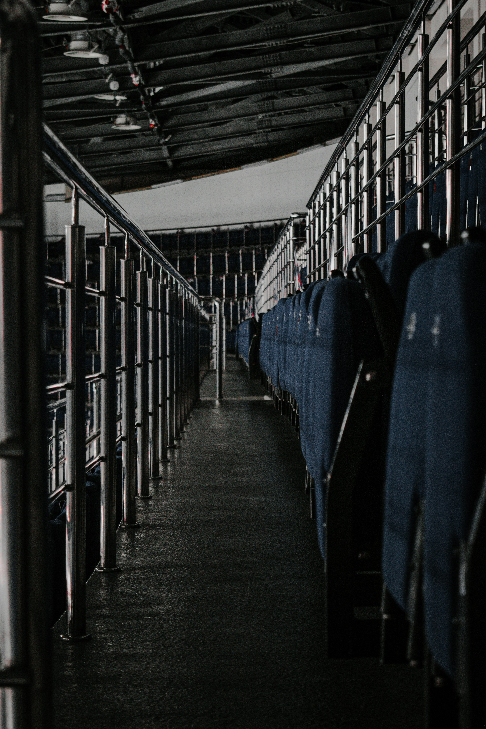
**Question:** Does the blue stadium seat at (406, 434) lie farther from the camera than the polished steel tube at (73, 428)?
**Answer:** no

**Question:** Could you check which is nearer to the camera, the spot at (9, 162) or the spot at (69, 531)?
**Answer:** spot at (9, 162)

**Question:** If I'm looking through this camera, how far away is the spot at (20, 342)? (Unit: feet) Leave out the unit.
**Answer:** 5.2

